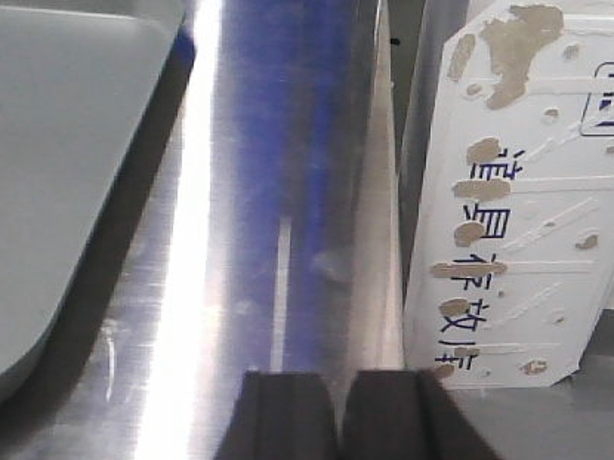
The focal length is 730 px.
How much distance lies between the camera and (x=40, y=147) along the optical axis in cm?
29.0

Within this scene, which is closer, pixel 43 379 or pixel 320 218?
pixel 43 379

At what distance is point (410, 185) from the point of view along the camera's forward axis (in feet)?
3.233

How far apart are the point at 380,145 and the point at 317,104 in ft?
0.139

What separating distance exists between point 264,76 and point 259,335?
162 millimetres

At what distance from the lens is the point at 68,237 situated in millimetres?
252

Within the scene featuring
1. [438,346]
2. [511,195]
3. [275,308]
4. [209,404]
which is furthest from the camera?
[438,346]

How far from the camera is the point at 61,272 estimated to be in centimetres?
23.9

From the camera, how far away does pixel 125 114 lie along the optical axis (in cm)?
30.9

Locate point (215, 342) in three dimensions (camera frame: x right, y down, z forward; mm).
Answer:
(-28, 35, 227)

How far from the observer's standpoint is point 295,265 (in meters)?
0.251

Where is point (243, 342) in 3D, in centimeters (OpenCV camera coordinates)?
(-1.9, 3.5, 22.7)

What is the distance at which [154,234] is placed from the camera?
26.1 cm

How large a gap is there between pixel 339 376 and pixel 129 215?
0.333ft

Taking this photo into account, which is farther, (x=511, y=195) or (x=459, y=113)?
(x=511, y=195)

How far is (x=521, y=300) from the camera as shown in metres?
1.067

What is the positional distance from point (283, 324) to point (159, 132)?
11.9cm
